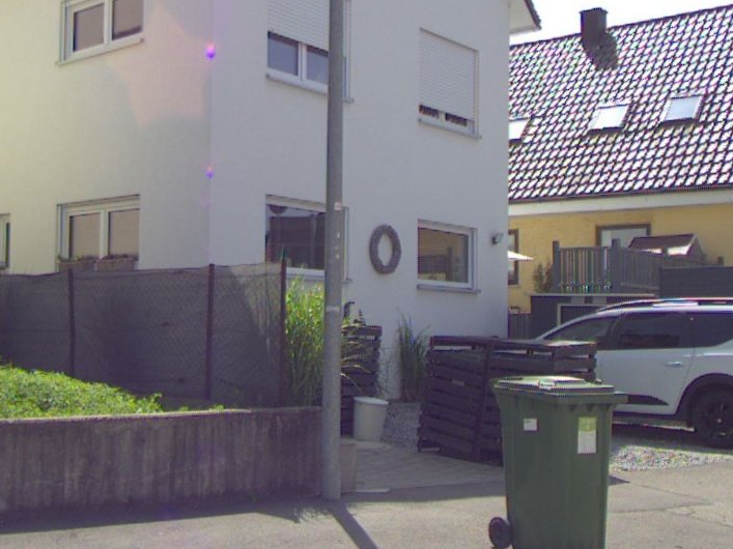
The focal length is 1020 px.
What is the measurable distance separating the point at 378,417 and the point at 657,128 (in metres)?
12.5

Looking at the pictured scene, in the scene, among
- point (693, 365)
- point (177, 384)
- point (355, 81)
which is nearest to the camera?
point (177, 384)

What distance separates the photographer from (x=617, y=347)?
1323 cm

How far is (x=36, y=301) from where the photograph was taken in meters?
10.4

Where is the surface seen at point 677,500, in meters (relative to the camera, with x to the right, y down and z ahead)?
(2.40, 1.73, 8.52)

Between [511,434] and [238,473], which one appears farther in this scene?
[238,473]

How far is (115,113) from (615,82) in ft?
48.8

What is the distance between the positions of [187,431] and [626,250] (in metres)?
12.1

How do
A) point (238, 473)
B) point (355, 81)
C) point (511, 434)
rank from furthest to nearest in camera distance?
point (355, 81)
point (238, 473)
point (511, 434)

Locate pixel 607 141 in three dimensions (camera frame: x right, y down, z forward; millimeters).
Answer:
(5111, -2793, 23460)

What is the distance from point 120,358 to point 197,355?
114cm

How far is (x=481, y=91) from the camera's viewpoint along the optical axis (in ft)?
59.7

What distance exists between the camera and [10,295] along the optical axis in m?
10.7

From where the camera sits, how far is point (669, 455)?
11.0 meters

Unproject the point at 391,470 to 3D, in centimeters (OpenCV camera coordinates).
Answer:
(19, 174, 954)

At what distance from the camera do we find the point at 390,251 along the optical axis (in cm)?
1569

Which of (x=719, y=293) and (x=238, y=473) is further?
(x=719, y=293)

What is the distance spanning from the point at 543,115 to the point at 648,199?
383cm

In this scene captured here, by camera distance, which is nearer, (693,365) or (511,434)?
(511,434)

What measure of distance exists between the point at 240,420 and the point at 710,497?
3794 millimetres

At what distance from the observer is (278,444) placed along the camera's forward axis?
26.6ft

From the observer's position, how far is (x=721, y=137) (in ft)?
71.9

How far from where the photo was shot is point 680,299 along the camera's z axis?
13.0 m
